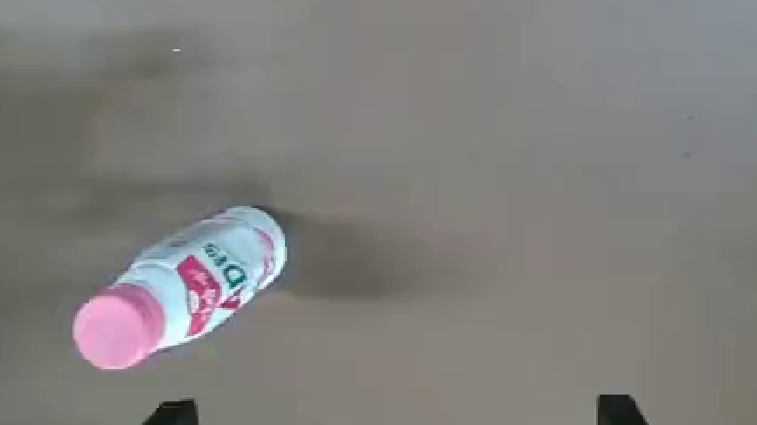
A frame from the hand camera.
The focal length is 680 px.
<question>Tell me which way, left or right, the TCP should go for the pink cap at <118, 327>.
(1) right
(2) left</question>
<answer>(2)</answer>
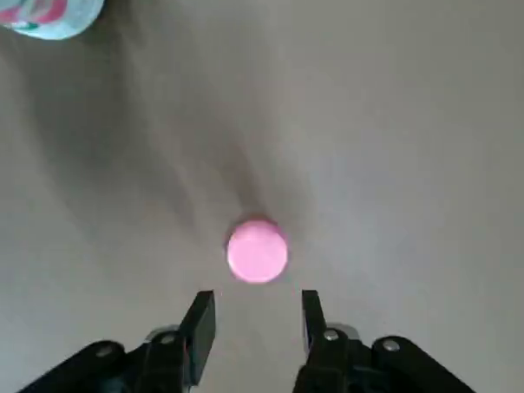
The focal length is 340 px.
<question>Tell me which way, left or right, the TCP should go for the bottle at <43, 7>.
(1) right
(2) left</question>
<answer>(2)</answer>
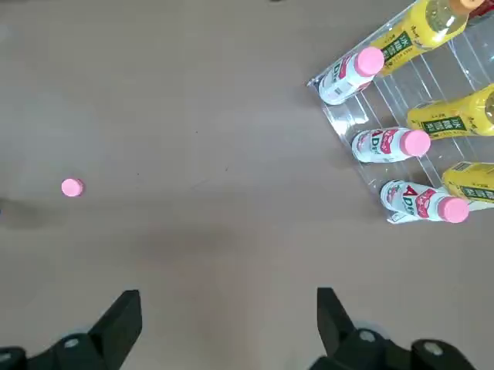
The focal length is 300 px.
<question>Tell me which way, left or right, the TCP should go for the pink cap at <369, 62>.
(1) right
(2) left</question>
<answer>(1)</answer>
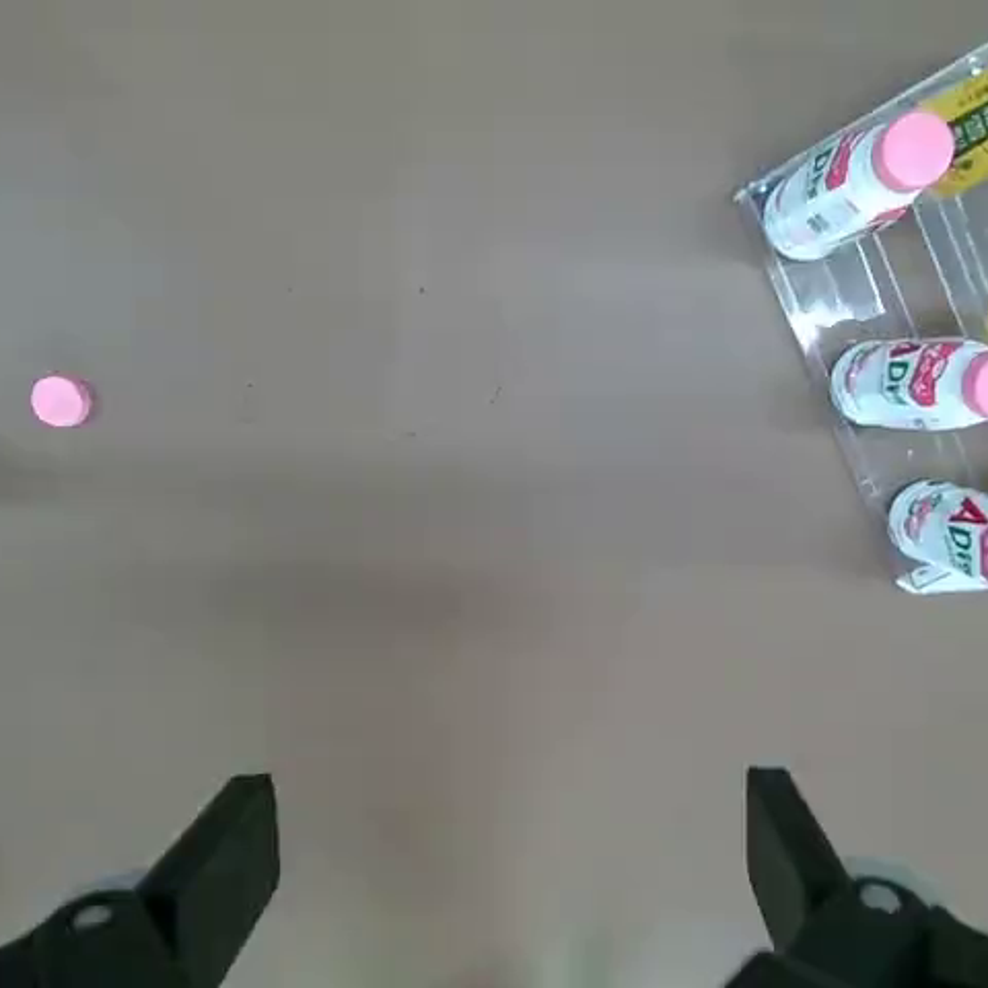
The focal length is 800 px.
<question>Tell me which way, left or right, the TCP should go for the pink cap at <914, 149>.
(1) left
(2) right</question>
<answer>(2)</answer>
